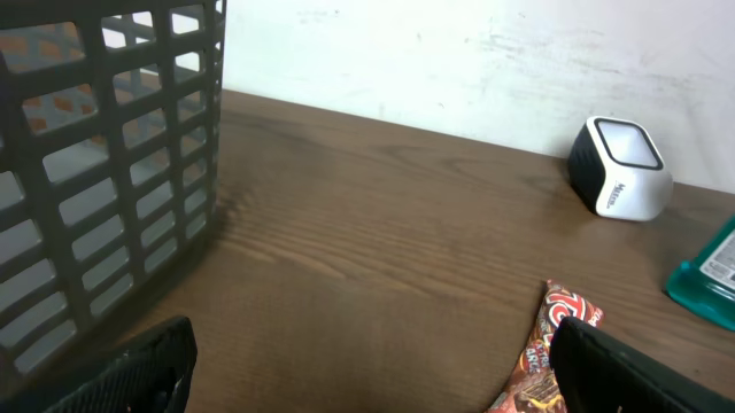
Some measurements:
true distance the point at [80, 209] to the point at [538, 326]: 30.6 cm
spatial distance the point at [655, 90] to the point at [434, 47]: 31.2 cm
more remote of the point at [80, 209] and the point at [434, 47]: the point at [434, 47]
